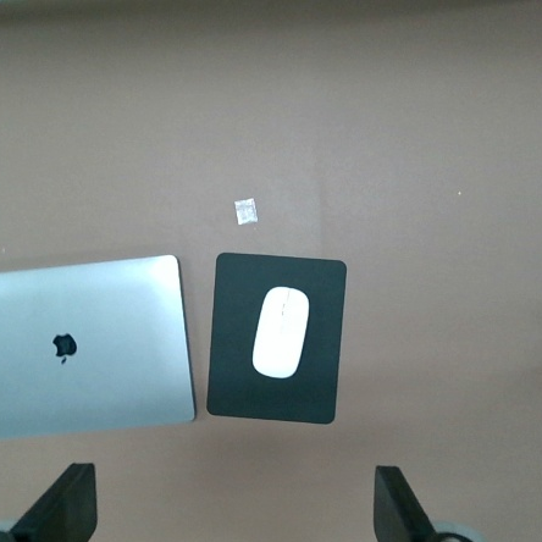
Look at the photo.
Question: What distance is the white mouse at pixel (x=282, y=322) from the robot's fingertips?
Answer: about 16.9 in

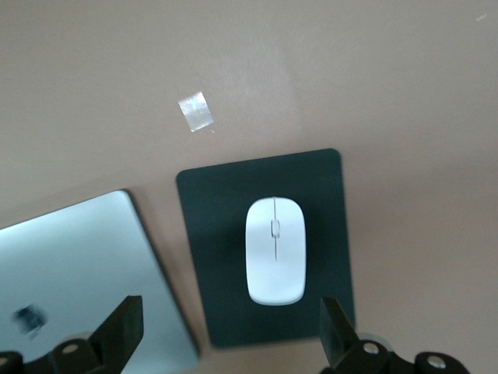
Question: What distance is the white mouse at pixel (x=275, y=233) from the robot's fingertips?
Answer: about 5.5 in

